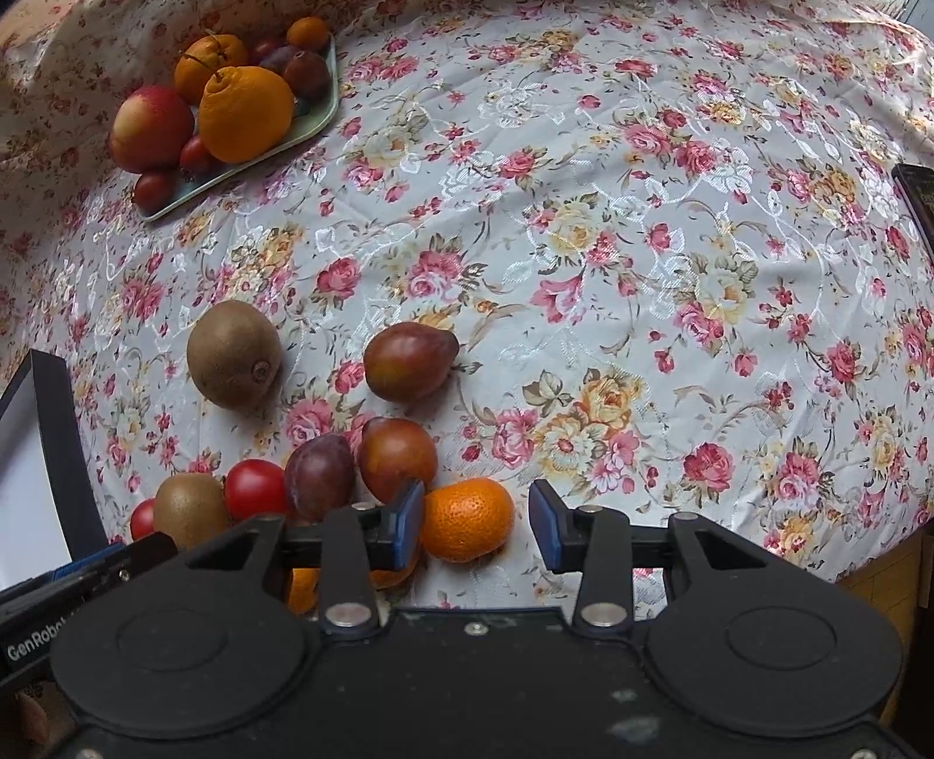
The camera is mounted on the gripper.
A sideways reach starts at the pear-shaped reddish fruit at (x=407, y=362) and ends at the red apple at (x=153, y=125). Which image direction is that, left or right?
Left.

Moving the pear-shaped reddish fruit at (x=407, y=362) only sideways to close the gap with the red apple, does it go right or left?
Left.

